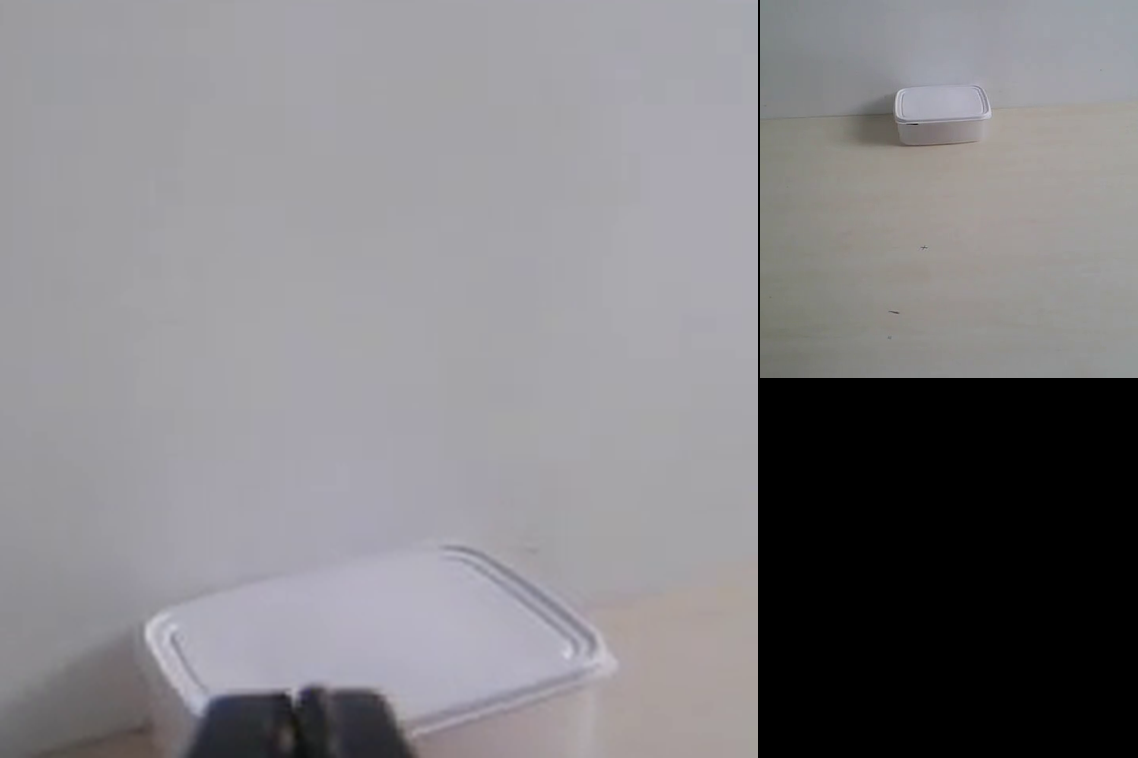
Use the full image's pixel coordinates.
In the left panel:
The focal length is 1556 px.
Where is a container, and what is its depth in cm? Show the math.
Location: (398, 654)
Edges: (147, 625), (596, 706)
Size in the image = sqrt((596 - 147)^2 + (706 - 625)^2) = 456 px
True size ≈ 19.6 cm
Distance from the camera = focal length * true size / size in the image = 1556 * 19.6 / 456 = 66.9 cm
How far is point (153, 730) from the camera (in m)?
0.698
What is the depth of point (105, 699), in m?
0.709
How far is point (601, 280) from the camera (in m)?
0.730
